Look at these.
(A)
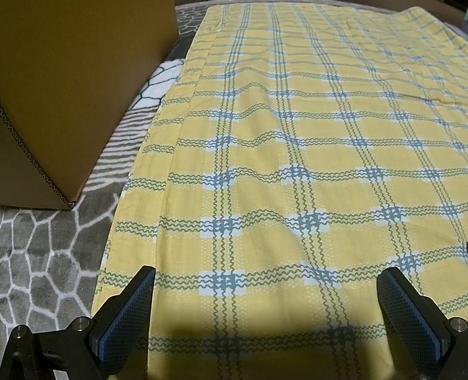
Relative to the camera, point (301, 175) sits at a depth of 13.9 centimetres.
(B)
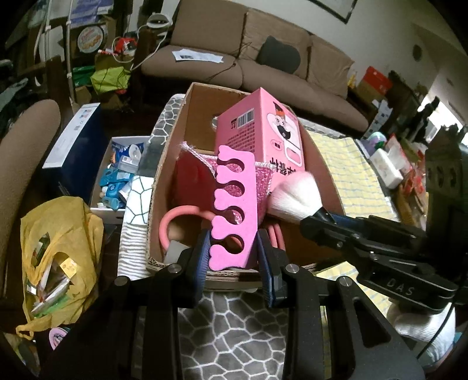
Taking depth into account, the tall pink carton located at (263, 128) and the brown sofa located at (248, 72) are 100.5 centimetres apart.
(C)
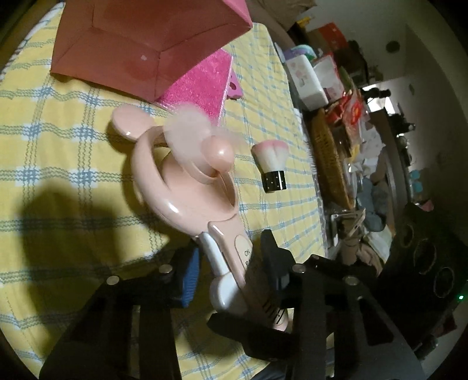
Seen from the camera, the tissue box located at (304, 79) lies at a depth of 43.8 centimetres.
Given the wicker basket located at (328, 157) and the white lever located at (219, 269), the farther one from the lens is the wicker basket.
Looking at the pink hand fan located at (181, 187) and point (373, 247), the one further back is point (373, 247).
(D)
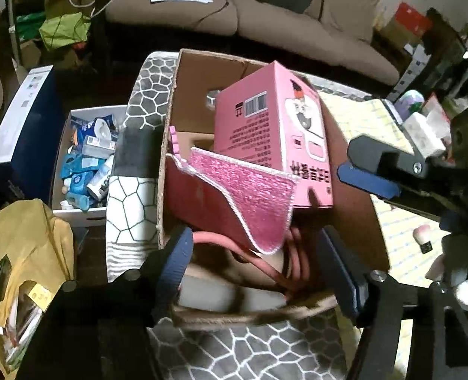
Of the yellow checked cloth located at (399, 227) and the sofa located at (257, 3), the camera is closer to the yellow checked cloth.
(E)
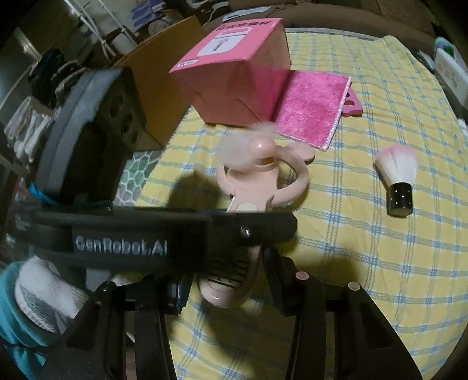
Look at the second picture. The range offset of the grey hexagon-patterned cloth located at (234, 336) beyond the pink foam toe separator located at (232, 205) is 6.3 centimetres.
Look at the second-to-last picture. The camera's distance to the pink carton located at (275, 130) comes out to 20.4 centimetres.
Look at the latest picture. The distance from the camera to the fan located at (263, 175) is 14.1 centimetres.
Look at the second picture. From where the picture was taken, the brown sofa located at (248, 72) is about 96.0 centimetres away.
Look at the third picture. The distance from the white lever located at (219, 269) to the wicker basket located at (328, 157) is 42.6 centimetres.
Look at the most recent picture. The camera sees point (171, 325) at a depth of 14.8 centimetres.
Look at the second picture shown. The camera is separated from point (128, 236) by 23.5 centimetres.
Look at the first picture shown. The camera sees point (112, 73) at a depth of 17.8 centimetres.
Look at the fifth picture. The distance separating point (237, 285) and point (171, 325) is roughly 12.8 centimetres.
